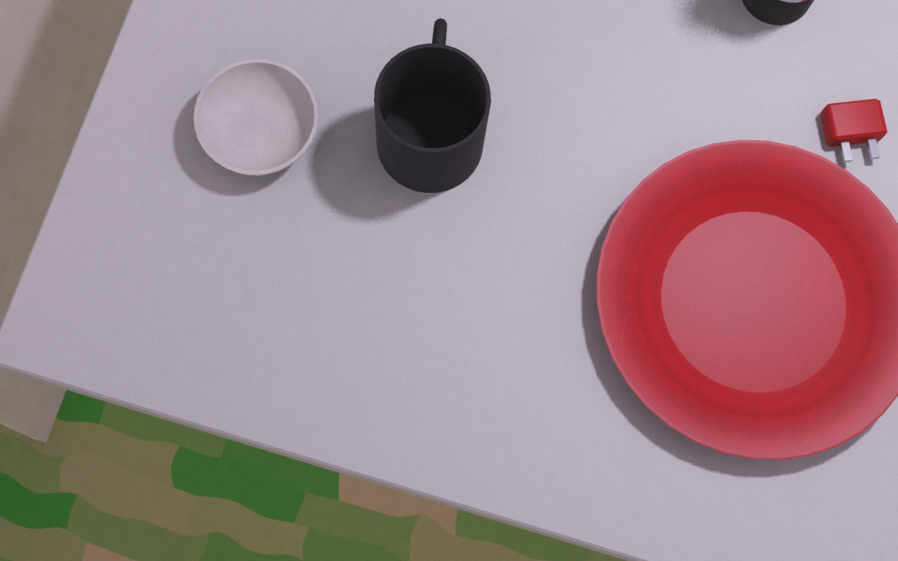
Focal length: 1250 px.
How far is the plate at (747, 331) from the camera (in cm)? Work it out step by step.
Physical size ~ 24.8 cm
Endpoints: (747, 140), (747, 457)
Apparent size = 457 - 140 = 317 px
Distance = focal length * physical size / apparent size = 1250 * 24.8 / 317 = 97.8 cm
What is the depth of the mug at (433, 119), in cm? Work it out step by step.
Physical size ~ 11.0 cm
Endpoints: (389, 61), (473, 172)
Apparent size = sqrt((473 - 389)**2 + (172 - 61)**2) = 139 px
Distance = focal length * physical size / apparent size = 1250 * 11.0 / 139 = 98.9 cm
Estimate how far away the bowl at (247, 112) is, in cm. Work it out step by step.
Physical size ~ 9.3 cm
Endpoints: (201, 89), (309, 143)
Apparent size = sqrt((309 - 201)**2 + (143 - 89)**2) = 121 px
Distance = focal length * physical size / apparent size = 1250 * 9.3 / 121 = 96.1 cm
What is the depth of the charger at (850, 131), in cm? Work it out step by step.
Physical size ~ 4.8 cm
Endpoints: (824, 134), (886, 127)
Apparent size = sqrt((886 - 824)**2 + (134 - 127)**2) = 62 px
Distance = focal length * physical size / apparent size = 1250 * 4.8 / 62 = 96.8 cm
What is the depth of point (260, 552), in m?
1.683
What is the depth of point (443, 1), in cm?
102.5
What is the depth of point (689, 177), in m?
0.975
